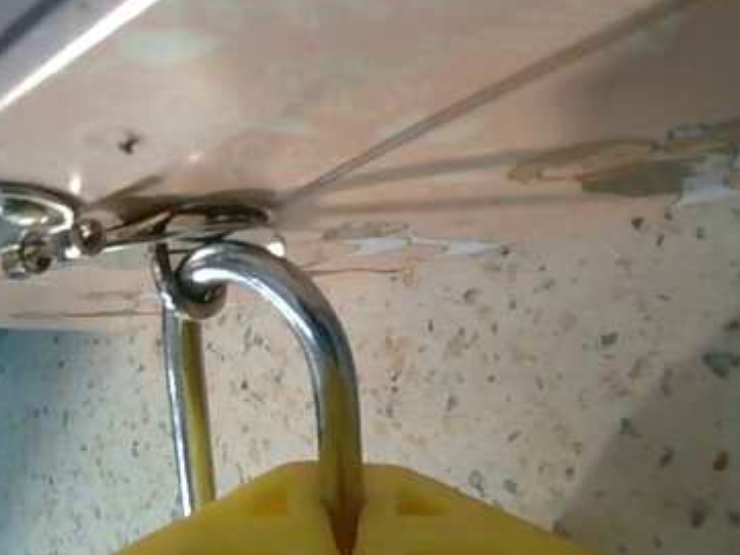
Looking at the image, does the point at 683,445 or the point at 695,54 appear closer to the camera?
the point at 695,54

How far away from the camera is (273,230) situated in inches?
3.43

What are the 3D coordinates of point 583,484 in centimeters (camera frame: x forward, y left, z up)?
(11.2, -2.9, -2.8)

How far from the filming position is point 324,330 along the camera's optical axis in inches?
3.02

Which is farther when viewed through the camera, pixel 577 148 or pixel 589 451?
pixel 589 451

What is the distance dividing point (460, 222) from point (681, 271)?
3.1 centimetres

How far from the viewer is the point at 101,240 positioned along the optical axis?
77 millimetres

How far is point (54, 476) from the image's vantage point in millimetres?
214

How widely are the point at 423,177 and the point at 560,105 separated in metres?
0.018

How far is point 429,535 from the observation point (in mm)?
76

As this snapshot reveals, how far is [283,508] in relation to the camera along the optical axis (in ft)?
0.272

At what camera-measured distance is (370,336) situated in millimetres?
140

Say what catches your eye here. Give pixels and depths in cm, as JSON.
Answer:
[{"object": "padlock", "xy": [333, 369], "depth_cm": 7.7}]

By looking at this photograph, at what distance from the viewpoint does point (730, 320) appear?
0.100 m

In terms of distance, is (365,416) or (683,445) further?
(365,416)

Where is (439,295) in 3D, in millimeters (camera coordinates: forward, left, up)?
(130, -11, -3)

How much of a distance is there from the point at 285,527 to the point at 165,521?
111 millimetres

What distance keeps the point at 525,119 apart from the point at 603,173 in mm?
23
